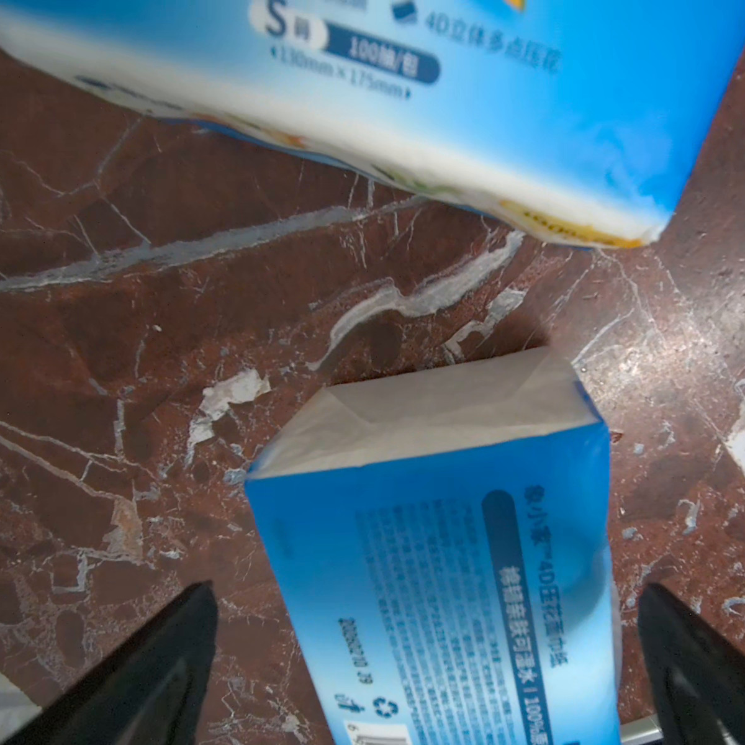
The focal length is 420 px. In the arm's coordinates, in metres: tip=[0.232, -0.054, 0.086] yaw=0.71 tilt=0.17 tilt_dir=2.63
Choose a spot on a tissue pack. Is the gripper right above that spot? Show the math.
Tissue pack: at (436, 547)
Where the gripper would land: (433, 583)
Offset right in the picture ~ 0.001 m
Offset up in the picture ~ 0.009 m
Picture right, in the arm's axes = (cos(yaw), sin(yaw)) = (cos(0.71), sin(0.71)) = (0.758, 0.652)
Picture up, in the arm's axes = (-sin(yaw), cos(yaw)) = (-0.652, 0.758)
Move = offset right * picture right + offset up * picture up = 0.001 * (0.758, 0.652) + 0.009 * (-0.652, 0.758) = (-0.005, 0.007) m
Target = tip + move = (0.232, -0.054) + (-0.005, 0.007) = (0.227, -0.047) m
Length of the move = sqrt((-0.005)**2 + 0.007**2) = 0.009 m
Lined up (within 0.02 m)? 0.009 < 0.02, so yes
